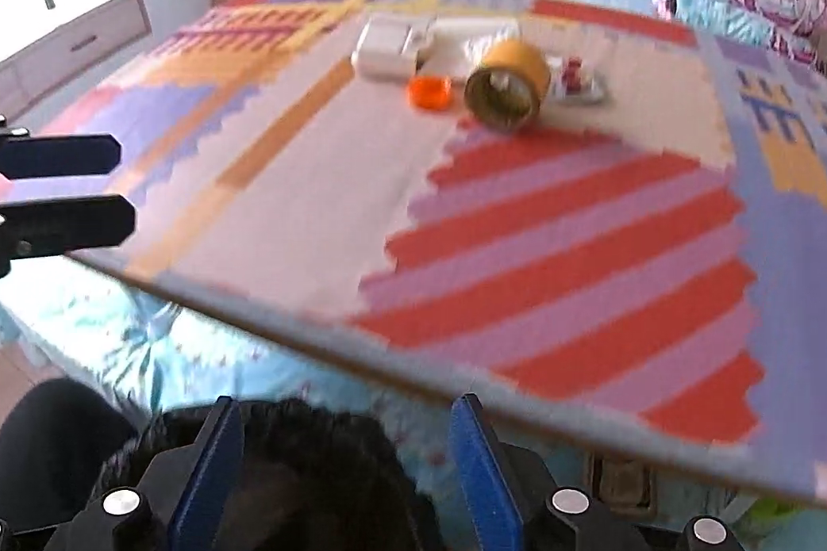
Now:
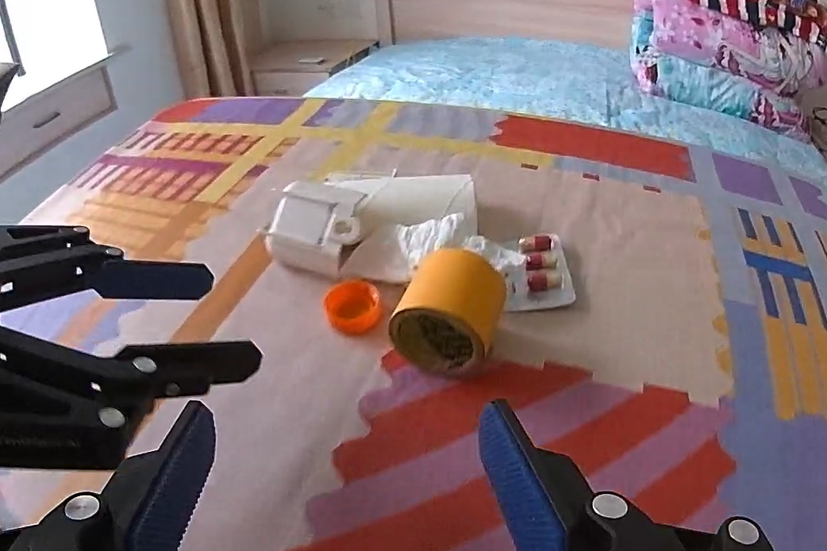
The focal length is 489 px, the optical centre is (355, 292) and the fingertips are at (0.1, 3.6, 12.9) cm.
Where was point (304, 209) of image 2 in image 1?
[385, 30]
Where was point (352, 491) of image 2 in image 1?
[444, 197]
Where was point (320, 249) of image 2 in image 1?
[400, 56]
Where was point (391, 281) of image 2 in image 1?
[459, 77]
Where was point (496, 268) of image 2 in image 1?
[543, 61]
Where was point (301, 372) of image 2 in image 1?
[395, 129]
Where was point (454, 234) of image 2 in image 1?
[509, 39]
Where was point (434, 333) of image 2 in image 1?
[500, 91]
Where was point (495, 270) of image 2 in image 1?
[543, 61]
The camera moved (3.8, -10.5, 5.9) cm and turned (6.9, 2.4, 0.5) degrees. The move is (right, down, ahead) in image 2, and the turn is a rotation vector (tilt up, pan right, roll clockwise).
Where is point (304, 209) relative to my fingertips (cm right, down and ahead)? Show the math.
Same point in image 1: (385, 30)
Lens distortion: too large to triangulate
Depth by eye ≈ 28.7 cm
Right of the camera = (x - centre x) · depth / focal length = (304 - 355) · 28.7 / 489 = -3.0 cm
Down from the camera = (y - centre y) · depth / focal length = (209 - 292) · 28.7 / 489 = -4.9 cm
From the fingertips = (right, down, depth) - fingertips = (-3.0, -4.9, 28.7) - (0.1, 3.6, 12.9) = (-3.1, -8.5, 15.8) cm
Between the fingers? no
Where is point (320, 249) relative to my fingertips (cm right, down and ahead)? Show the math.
Same point in image 1: (400, 56)
Lens distortion: too large to triangulate
Depth by eye ≈ 27.8 cm
Right of the camera = (x - centre x) · depth / focal length = (320 - 355) · 27.8 / 489 = -2.0 cm
Down from the camera = (y - centre y) · depth / focal length = (249 - 292) · 27.8 / 489 = -2.4 cm
From the fingertips = (right, down, depth) - fingertips = (-2.0, -2.4, 27.8) - (0.1, 3.6, 12.9) = (-2.1, -6.0, 14.9) cm
Between the fingers? no
